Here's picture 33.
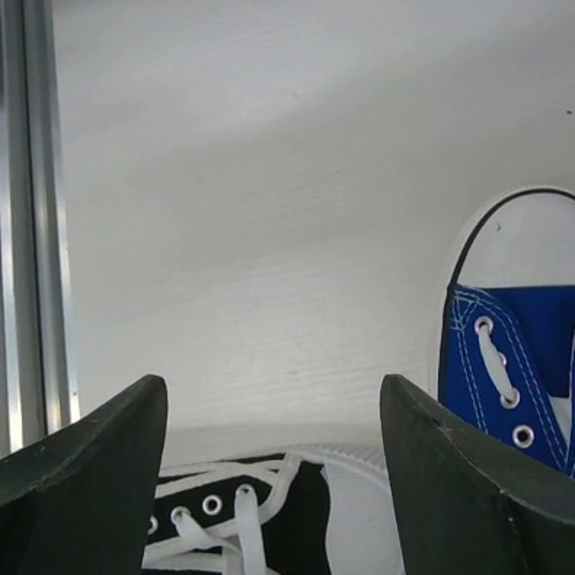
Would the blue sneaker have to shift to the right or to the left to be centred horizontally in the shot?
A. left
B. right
A. left
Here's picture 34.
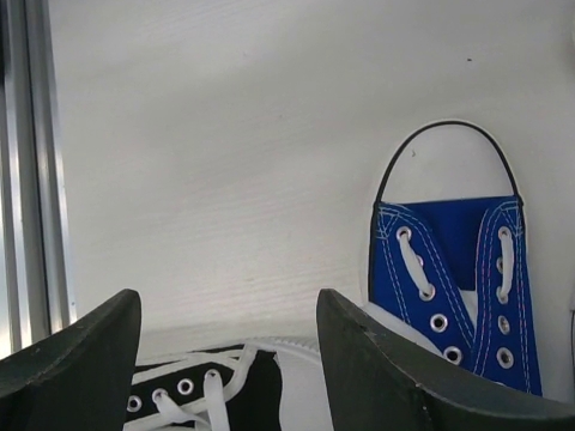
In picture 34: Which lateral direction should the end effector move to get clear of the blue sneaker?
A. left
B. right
A. left
